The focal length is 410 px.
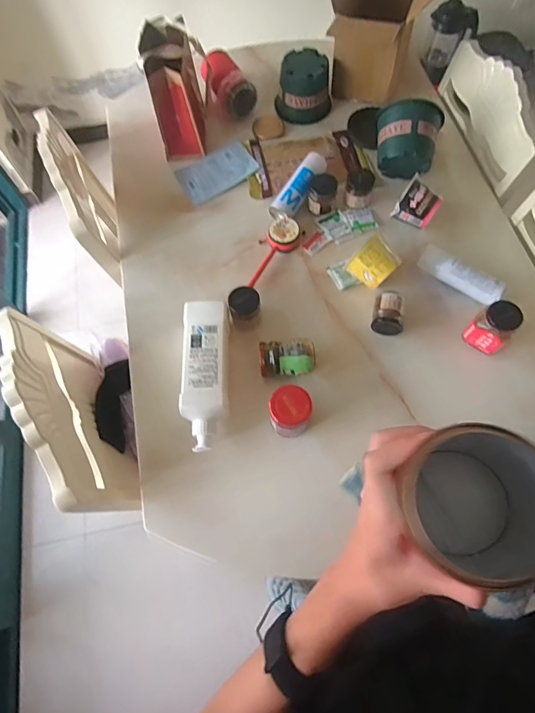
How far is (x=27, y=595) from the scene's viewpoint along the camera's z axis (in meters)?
1.288

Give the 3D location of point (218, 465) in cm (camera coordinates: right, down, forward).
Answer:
(-8.5, 18.8, 70.9)

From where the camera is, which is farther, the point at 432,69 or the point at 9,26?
the point at 432,69

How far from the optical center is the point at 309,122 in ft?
3.299

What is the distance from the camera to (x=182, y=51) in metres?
0.821

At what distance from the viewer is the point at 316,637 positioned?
0.313 metres

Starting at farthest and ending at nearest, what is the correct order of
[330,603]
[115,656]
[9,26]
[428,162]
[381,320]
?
[9,26] → [115,656] → [428,162] → [381,320] → [330,603]

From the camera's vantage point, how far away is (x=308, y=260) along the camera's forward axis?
2.811ft

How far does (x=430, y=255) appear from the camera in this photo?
80.6 cm

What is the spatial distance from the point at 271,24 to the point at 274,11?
55mm

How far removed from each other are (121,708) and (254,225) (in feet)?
4.521

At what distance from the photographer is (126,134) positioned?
0.998m

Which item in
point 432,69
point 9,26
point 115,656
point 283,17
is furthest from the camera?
point 283,17

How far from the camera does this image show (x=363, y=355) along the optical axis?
77.9 cm

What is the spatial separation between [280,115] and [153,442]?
0.839 metres

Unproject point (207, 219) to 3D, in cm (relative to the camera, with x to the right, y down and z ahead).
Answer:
(-13.4, -30.8, 92.7)

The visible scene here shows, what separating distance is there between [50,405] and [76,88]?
177.2 centimetres

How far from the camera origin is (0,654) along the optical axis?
46.66 inches

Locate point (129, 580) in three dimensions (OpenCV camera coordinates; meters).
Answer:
(-0.439, 0.711, 1.311)

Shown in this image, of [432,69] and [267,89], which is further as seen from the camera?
[432,69]

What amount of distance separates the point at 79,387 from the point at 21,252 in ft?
4.416

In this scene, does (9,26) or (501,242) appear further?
(9,26)

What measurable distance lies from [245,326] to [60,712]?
4.086 feet
